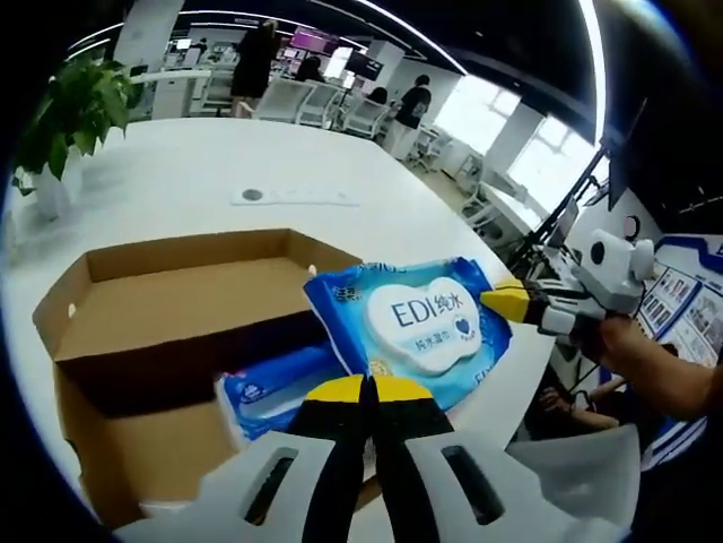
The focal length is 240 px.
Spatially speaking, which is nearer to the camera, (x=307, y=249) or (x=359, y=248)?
(x=307, y=249)

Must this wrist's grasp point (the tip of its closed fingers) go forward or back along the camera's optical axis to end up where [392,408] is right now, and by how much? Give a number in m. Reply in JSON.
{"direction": "back", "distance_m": 0.048}

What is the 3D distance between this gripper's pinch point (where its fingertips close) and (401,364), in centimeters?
2.4

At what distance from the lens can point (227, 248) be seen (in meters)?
0.26

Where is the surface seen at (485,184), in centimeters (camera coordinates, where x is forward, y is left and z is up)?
(203.3, -112.5, 82.3)

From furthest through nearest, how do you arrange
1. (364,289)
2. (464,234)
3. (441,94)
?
(441,94), (464,234), (364,289)

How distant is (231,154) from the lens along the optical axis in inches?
18.77

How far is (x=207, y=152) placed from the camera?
44.3 cm

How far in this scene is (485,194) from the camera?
205.9cm

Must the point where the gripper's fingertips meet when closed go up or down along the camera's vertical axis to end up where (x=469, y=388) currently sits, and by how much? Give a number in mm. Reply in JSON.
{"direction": "down", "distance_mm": 35}

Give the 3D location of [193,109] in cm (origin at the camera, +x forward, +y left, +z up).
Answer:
(175.6, 209.2, 190.3)

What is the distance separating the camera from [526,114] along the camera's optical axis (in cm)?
329.1

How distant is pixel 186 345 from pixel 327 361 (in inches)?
4.91

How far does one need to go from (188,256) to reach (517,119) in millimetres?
5508

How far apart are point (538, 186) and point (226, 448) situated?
508.0cm

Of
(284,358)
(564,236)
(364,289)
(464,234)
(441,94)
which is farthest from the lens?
(441,94)

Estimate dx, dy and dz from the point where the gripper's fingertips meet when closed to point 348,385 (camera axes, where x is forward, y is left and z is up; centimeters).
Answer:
(-2.7, 0.7, -0.1)

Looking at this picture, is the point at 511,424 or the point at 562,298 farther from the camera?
the point at 511,424

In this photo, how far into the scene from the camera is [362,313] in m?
0.14

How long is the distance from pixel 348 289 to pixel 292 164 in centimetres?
53.3

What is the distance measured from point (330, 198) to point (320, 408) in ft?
1.59

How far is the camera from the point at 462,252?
24.06 inches

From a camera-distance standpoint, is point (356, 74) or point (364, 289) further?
point (356, 74)

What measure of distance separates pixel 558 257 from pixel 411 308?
1.05 m

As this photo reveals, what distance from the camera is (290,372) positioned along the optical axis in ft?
0.61

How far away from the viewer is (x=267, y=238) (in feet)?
0.96

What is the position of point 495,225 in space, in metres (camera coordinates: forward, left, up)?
(2.267, -1.337, 0.466)
